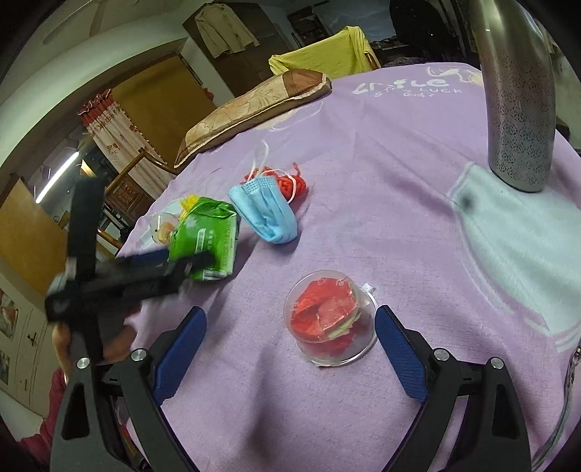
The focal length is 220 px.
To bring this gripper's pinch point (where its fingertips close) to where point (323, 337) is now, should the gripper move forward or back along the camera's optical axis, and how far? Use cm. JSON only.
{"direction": "back", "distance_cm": 3.4}

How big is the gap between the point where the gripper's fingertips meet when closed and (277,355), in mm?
35

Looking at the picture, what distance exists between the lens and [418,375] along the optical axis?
0.061m

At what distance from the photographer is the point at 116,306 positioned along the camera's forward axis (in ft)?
0.381

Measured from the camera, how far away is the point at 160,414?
0.137 feet

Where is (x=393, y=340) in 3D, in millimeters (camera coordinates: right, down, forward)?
(44, 41, 86)

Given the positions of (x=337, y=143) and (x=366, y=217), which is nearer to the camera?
(x=366, y=217)

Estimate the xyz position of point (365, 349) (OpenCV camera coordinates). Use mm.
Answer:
(39, 54, 106)

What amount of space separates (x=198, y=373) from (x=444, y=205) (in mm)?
229

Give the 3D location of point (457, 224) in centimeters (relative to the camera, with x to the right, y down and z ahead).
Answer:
(11.2, -1.5, 12.1)

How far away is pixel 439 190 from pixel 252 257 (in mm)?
174

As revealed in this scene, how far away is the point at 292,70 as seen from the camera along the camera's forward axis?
519 millimetres

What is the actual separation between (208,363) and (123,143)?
82.13 inches

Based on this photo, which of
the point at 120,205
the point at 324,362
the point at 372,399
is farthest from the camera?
the point at 120,205

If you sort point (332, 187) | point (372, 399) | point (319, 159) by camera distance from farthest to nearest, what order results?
point (319, 159) → point (332, 187) → point (372, 399)

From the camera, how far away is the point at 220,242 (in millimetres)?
193

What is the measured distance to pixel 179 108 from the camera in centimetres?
180.1

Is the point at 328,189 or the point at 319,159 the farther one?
the point at 319,159

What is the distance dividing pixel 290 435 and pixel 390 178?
0.209 meters

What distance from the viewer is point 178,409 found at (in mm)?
130

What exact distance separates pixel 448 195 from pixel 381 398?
0.483 feet

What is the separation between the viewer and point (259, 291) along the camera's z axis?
17.5 centimetres

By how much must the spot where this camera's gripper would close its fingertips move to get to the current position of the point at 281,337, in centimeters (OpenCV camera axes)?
(-0.9, 2.3, 1.0)

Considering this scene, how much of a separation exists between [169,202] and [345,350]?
548mm

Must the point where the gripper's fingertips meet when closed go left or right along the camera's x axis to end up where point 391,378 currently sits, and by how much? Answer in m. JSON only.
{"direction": "right", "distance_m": 0.049}

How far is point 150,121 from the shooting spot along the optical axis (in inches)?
61.48
